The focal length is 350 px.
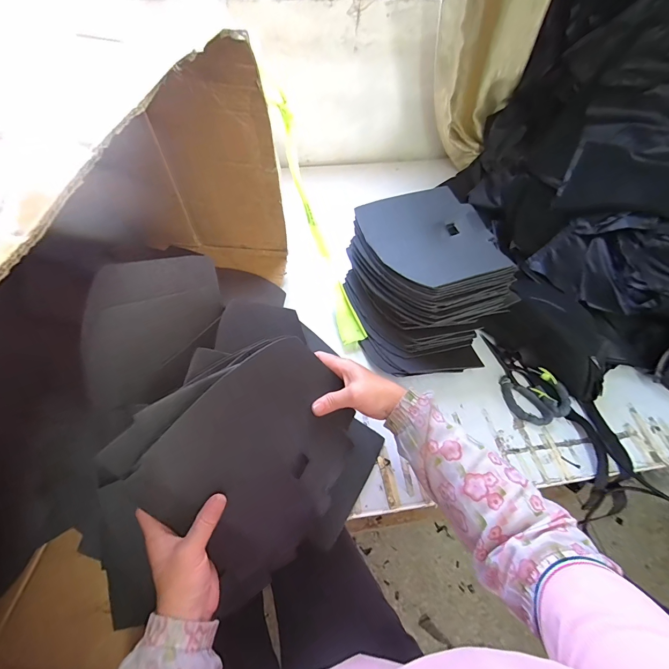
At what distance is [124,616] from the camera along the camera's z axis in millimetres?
403

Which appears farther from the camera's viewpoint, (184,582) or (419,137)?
(419,137)

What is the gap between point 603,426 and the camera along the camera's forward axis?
58.3 cm

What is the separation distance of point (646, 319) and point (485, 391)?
11.49 inches

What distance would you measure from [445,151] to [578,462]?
771mm

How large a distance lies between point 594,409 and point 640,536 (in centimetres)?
99.5

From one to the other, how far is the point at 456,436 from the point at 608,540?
1.170 metres

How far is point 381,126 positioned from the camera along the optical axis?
89.5 centimetres

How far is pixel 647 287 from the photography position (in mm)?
580

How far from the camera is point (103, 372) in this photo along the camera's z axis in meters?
0.422

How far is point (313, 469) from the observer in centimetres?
43.1

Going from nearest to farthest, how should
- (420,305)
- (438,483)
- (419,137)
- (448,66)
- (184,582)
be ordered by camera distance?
1. (184,582)
2. (438,483)
3. (420,305)
4. (448,66)
5. (419,137)

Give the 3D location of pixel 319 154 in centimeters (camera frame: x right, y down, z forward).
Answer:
(-4.3, -49.8, 96.4)

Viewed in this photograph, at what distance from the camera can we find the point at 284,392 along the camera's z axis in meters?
0.415

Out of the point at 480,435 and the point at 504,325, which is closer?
the point at 480,435

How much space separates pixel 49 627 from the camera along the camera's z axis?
1.326ft

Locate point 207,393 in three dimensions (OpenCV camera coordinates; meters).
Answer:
(-0.131, 0.060, 0.355)

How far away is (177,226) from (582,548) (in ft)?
2.589

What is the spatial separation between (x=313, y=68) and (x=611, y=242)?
0.724m

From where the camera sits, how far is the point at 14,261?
0.176 metres

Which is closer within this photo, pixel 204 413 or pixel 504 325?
pixel 204 413

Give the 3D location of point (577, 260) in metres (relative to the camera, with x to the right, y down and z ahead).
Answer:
(0.462, -0.140, 0.672)

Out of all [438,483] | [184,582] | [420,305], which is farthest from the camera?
[420,305]
